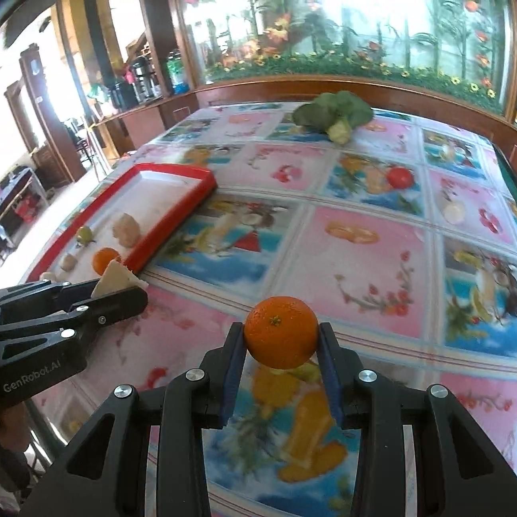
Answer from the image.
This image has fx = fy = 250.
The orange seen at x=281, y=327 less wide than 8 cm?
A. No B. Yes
B

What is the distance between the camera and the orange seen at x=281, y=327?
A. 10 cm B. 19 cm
A

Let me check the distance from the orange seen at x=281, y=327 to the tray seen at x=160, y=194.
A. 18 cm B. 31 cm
B

